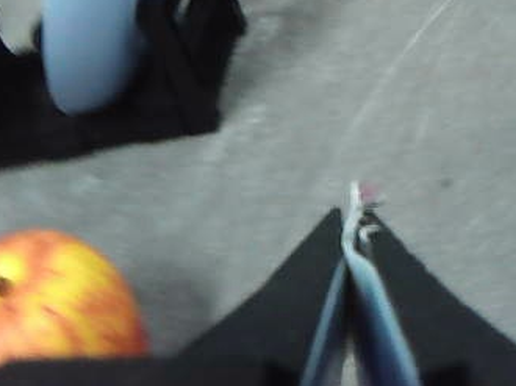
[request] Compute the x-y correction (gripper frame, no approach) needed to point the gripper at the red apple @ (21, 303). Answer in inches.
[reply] 4.1 in left; 2.8 in down
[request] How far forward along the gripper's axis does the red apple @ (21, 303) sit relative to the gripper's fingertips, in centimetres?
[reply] 7.0 cm
